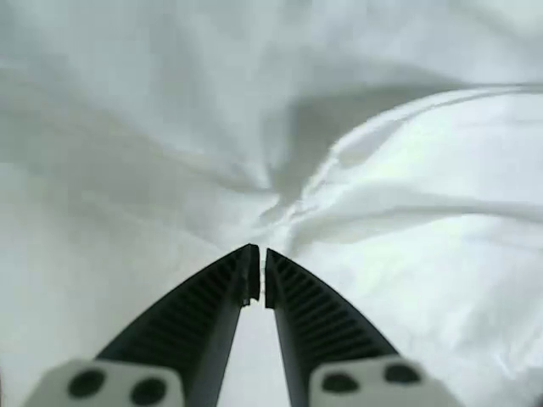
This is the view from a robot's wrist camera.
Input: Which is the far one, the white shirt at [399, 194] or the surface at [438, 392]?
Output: The white shirt at [399, 194] is further.
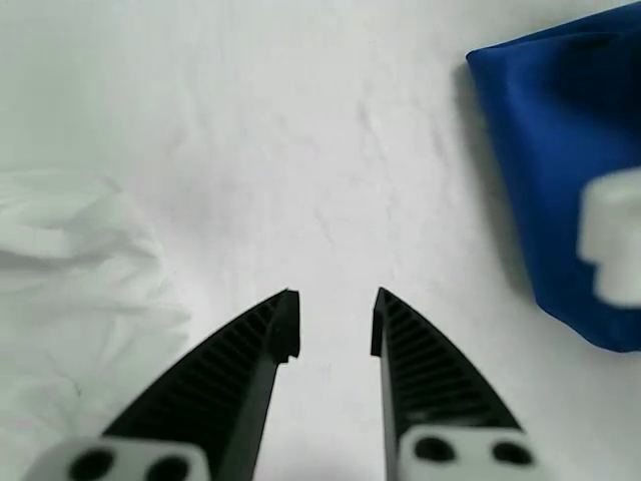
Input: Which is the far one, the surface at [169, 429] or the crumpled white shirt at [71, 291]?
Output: The crumpled white shirt at [71, 291] is further.
